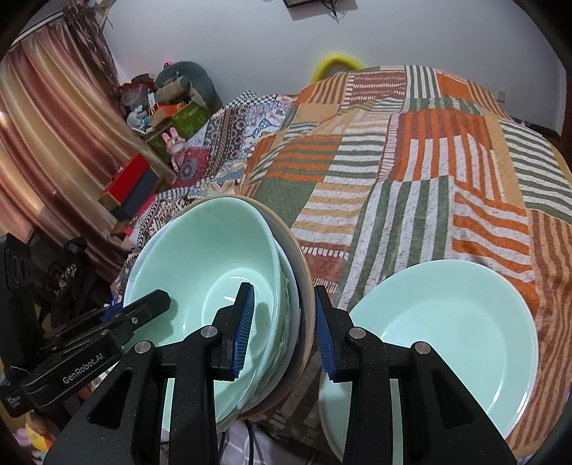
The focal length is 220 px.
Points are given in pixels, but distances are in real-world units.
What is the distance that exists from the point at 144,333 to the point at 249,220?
0.12 m

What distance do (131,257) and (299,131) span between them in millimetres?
624

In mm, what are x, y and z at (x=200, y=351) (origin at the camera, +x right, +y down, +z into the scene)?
(-27, 39, 65)

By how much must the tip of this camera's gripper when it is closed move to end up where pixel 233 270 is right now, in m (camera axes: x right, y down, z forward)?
(-0.035, -0.012, 0.030)

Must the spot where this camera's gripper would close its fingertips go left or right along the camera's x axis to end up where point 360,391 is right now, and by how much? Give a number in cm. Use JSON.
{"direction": "right", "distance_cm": 2.2}

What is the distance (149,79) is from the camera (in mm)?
1214

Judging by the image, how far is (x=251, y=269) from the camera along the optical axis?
152 millimetres

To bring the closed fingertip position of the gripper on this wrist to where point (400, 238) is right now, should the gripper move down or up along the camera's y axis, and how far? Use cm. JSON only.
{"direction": "up", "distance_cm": 3.6}

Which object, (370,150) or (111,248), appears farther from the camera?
(111,248)

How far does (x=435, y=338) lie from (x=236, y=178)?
0.61 m

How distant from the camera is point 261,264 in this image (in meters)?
0.14

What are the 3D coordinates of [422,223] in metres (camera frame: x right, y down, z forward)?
(0.139, -0.014, 0.184)

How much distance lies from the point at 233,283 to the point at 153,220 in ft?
2.24

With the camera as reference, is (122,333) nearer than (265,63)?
Yes

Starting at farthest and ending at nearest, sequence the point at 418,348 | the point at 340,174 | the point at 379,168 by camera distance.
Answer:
the point at 340,174 > the point at 379,168 > the point at 418,348

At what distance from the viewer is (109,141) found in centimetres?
114.0

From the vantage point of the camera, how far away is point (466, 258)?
15.2cm

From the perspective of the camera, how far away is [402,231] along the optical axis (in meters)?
0.19

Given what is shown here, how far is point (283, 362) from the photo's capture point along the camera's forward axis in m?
0.09

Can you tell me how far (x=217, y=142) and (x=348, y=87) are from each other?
1.840 ft

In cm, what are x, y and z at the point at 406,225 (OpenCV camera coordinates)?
(12.5, -1.2, 19.3)

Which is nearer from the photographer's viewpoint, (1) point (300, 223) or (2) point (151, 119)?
(1) point (300, 223)

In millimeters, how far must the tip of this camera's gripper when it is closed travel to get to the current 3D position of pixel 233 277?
46

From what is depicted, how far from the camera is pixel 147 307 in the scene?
13.8 centimetres

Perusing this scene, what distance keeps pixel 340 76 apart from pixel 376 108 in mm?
294

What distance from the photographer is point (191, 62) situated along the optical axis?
44.96 inches

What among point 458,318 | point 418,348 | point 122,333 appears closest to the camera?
point 418,348
